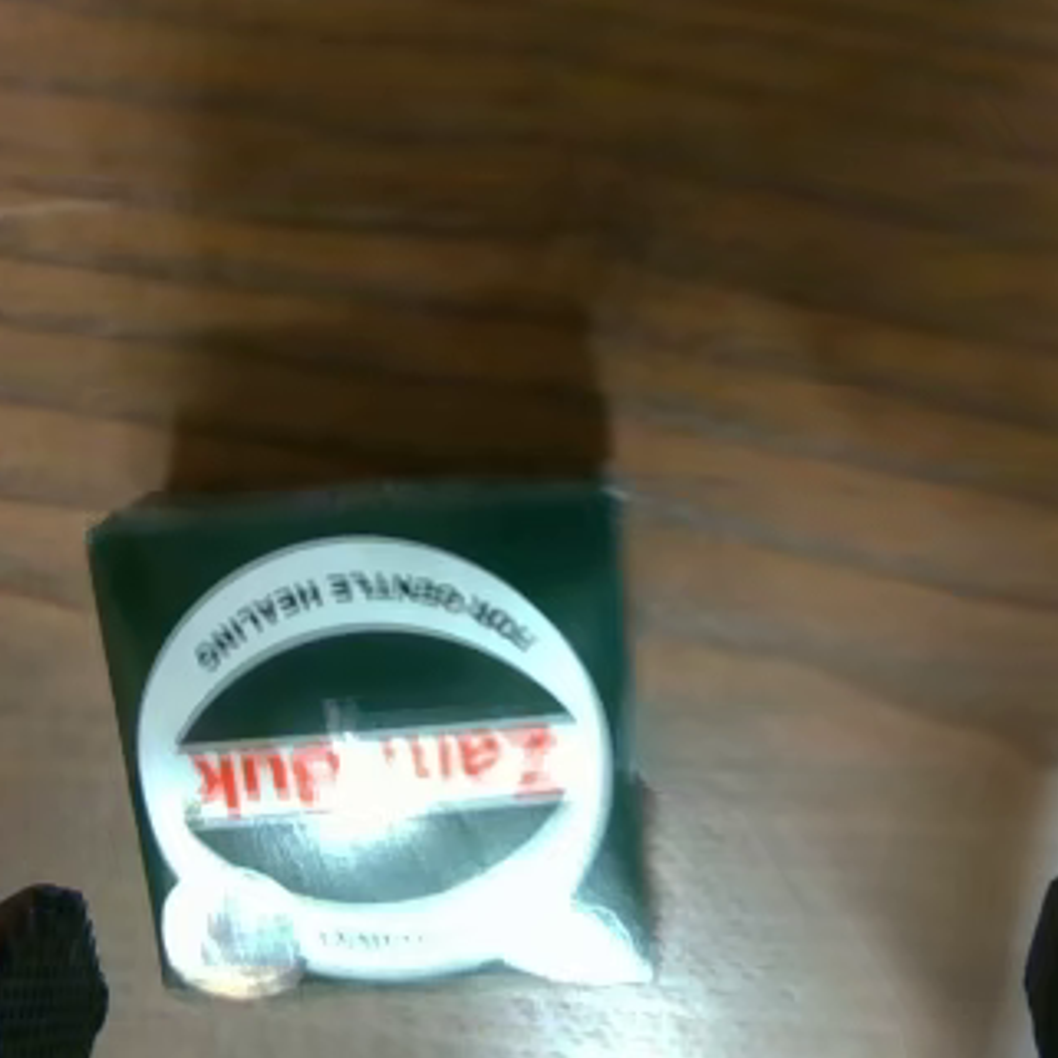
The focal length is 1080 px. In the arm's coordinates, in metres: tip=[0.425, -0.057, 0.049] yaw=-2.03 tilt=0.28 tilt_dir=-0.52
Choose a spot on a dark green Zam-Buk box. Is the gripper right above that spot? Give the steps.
Dark green Zam-Buk box: pixel (367, 637)
Going straight down, the gripper lands at: (526, 794)
Error right in the picture ≈ -0.018 m
Error up in the picture ≈ 0.019 m
Picture right, in the arm's axes = (cos(yaw), sin(yaw)) = (cos(-2.03), sin(-2.03)) = (-0.443, -0.896)
Picture up, in the arm's axes = (-sin(yaw), cos(yaw)) = (0.896, -0.443)
Move = error right · picture right + error up · picture up = -0.018 · (-0.443, -0.896) + 0.019 · (0.896, -0.443) = (0.025, 0.008) m
New position = tip + move = (0.425, -0.057) + (0.025, 0.008) = (0.450, -0.049) m
Distance to move = √(0.025² + 0.008²) = 0.026 m
Lined up (within 0.02 m)? 0.026 ≥ 0.02, so no
